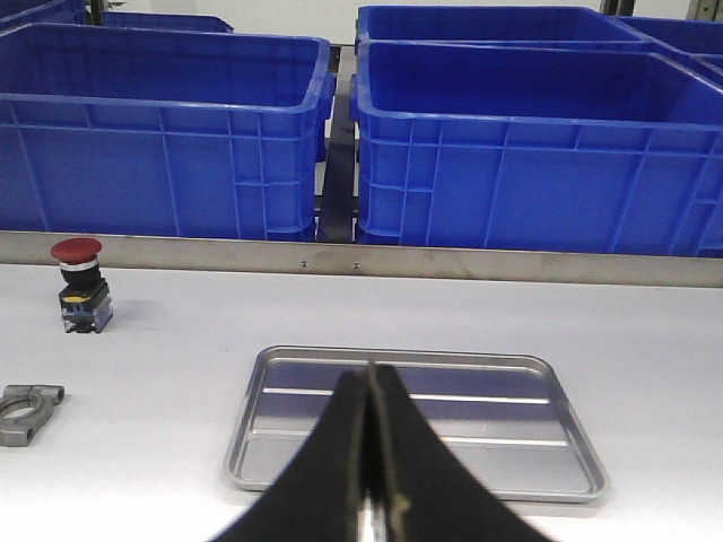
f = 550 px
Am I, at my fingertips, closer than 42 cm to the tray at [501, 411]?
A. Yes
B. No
A
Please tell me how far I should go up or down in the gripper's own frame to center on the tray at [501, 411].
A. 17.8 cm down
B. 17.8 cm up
A
